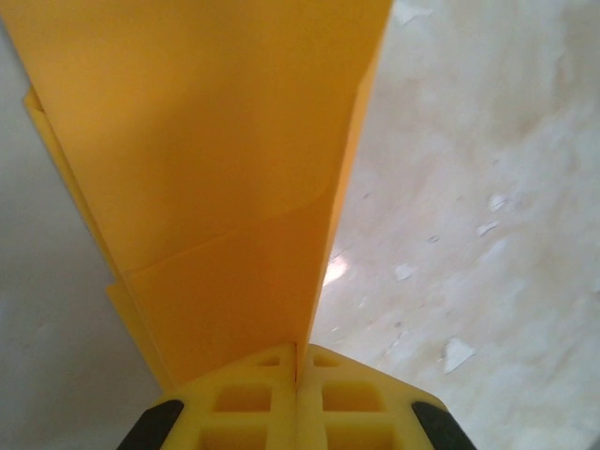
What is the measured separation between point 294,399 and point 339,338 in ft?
0.159

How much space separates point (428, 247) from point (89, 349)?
0.101 metres

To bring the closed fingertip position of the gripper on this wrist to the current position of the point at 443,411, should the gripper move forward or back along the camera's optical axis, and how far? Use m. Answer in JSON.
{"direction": "back", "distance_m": 0.032}

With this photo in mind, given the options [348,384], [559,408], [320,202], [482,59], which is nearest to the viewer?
[348,384]

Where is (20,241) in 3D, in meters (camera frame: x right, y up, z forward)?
(-0.057, -0.003, 0.075)

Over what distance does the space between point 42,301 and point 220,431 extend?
5.0 centimetres

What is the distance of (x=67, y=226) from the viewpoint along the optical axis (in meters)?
0.079

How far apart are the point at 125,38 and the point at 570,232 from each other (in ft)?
0.573

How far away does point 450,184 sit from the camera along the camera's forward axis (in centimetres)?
12.2

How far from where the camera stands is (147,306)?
85mm

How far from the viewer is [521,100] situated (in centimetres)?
13.2

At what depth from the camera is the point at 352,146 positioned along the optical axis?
10.5cm

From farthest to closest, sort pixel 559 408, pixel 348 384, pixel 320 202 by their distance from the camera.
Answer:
pixel 559 408
pixel 320 202
pixel 348 384

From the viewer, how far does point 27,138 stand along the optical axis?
0.074 metres

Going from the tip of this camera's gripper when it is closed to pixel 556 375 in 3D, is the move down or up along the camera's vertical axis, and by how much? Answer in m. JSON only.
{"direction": "down", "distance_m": 0.031}

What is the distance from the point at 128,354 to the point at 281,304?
0.127ft

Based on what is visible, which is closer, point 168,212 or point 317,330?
point 168,212

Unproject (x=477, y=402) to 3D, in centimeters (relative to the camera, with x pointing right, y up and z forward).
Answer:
(7.1, -6.7, 14.0)

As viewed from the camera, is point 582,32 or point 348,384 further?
point 582,32

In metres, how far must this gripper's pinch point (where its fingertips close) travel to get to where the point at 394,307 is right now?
0.041

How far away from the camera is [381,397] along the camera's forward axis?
2.60 inches

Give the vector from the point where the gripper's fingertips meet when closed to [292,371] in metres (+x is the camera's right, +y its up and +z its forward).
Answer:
(-0.001, 0.005, -0.019)

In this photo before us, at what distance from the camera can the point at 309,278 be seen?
10.2 cm

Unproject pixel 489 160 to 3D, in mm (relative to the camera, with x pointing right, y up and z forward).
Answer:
(69, 24, 129)

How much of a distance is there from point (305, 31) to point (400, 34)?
0.033m

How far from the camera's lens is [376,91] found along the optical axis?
107 mm

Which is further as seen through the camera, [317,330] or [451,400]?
[451,400]
